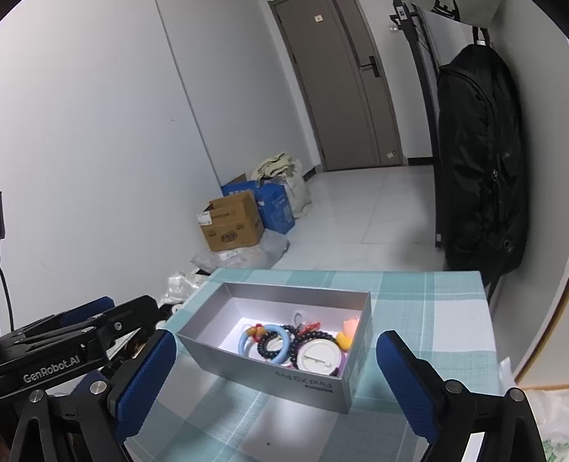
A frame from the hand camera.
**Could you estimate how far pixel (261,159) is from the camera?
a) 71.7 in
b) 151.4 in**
a)

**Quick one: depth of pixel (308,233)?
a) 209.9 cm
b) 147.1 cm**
b)

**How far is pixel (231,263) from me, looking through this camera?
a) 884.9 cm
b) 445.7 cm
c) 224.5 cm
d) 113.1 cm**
d)

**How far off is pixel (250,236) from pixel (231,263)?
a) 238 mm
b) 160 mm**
b)

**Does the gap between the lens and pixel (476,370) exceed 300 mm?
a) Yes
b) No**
b)

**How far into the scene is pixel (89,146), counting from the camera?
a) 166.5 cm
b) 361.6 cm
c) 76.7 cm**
c)

